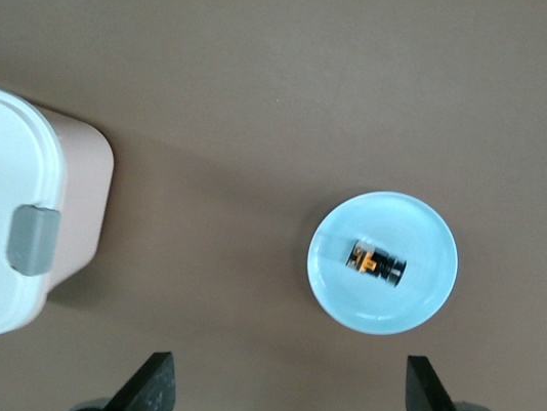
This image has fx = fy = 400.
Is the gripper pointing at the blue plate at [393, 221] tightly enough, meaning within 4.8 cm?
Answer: No
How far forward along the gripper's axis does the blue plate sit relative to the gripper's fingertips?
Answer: 33.0 cm or so.
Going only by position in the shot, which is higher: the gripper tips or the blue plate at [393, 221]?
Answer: In the shot, the blue plate at [393, 221] appears higher than the gripper tips.
